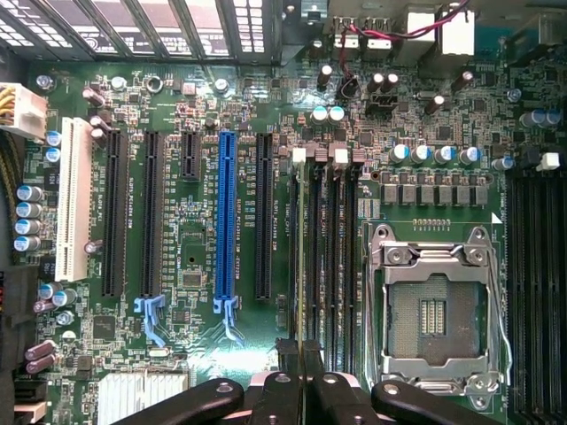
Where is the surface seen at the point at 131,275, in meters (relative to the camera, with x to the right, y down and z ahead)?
(-0.084, 0.033, 0.194)

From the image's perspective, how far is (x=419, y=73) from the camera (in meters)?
0.201

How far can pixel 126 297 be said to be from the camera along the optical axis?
193 mm

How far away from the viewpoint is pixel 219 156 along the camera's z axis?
19.1 centimetres

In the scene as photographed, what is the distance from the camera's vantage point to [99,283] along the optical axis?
0.193 m

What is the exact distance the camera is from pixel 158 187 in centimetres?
19.5

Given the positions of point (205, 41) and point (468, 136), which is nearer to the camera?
point (205, 41)

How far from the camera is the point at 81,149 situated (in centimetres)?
18.5

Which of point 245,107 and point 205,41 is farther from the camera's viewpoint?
point 245,107

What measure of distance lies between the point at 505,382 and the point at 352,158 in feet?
0.497

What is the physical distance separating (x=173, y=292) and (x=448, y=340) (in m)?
0.156

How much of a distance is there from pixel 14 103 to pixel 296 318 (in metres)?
0.183

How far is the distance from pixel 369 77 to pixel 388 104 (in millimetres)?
22

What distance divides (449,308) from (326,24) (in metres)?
0.171

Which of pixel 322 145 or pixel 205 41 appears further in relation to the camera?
pixel 322 145

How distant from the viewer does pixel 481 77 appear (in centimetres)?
20.5

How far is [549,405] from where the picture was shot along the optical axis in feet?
0.634

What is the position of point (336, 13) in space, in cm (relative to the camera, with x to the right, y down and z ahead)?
(2.8, -10.7, 18.2)

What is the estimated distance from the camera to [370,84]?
0.641 ft

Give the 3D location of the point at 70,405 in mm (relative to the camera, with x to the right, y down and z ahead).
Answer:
(-117, 104, 189)

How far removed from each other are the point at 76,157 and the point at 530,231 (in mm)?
255
